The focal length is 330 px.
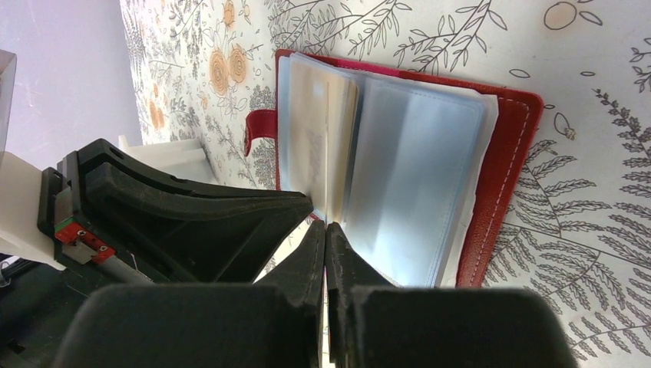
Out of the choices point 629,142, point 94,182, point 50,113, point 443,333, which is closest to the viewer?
point 443,333

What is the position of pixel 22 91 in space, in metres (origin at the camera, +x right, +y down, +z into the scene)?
(-0.486, -0.153, 0.522)

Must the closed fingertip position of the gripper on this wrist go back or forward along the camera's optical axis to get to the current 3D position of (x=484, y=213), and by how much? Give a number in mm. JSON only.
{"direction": "back", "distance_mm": 18}

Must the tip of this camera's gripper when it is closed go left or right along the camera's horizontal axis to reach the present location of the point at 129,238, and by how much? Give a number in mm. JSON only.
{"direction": "left", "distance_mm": 81}

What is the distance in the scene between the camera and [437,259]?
0.146 m

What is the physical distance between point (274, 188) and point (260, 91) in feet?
0.247

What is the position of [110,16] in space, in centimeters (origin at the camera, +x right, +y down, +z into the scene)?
(-36.2, -28.5, 54.4)

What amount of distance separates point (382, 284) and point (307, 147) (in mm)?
134

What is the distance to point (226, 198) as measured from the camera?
183 mm

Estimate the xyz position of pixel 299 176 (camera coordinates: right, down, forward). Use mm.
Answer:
(-19, -7, 218)

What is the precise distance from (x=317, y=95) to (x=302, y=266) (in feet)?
0.374

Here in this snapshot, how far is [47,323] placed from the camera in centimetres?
13.5

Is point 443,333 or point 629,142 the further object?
point 629,142

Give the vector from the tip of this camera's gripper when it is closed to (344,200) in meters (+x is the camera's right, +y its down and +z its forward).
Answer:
(0.010, -0.011, 0.043)

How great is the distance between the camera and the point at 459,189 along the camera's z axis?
130mm

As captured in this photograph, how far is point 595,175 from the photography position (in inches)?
4.08

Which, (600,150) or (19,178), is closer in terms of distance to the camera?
(600,150)

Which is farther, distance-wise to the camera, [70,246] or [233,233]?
[233,233]

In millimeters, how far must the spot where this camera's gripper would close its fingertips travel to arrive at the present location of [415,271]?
48

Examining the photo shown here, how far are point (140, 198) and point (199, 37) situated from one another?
0.237 meters

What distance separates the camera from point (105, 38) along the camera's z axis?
1.818 feet

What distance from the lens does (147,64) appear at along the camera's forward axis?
1.574 ft

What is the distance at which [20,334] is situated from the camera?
132 millimetres

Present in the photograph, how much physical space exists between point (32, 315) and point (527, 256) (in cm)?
19.8

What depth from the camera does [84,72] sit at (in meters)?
0.559

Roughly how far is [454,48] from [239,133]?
20.7 centimetres

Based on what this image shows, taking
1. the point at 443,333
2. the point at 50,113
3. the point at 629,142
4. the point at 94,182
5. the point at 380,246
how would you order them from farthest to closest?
the point at 50,113
the point at 380,246
the point at 94,182
the point at 629,142
the point at 443,333
